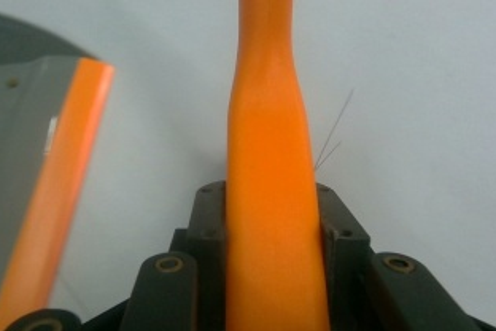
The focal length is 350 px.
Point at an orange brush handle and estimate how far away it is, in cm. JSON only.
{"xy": [277, 330], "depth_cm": 7.3}
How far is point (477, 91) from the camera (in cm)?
17.9
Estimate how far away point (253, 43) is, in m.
0.104
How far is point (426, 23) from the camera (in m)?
0.196
